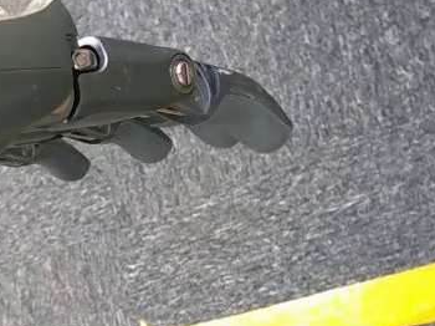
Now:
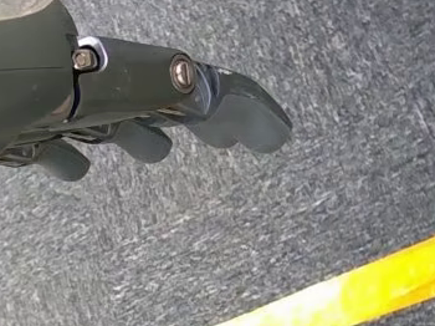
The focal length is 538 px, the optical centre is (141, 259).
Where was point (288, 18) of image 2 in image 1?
[342, 5]
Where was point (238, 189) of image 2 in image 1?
[266, 180]
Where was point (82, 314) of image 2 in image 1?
[93, 288]
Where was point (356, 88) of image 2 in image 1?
[404, 89]
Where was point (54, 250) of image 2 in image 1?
[70, 220]
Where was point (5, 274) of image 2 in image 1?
[19, 238]
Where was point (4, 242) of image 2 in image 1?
[20, 205]
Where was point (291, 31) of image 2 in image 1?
[342, 20]
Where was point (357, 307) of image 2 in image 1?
[377, 317]
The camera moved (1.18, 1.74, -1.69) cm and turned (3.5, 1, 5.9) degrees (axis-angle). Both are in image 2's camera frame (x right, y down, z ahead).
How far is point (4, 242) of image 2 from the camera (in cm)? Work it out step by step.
Same point in image 1: (20, 205)
Lens distortion: small
Corrected for the turn = (20, 205) rotated by (-3.5, -1, -5.9) degrees = (7, 251)
Disparity in y = 251 − 242 = 9 px, too small to triangulate
Estimated depth ≈ 94.5 cm
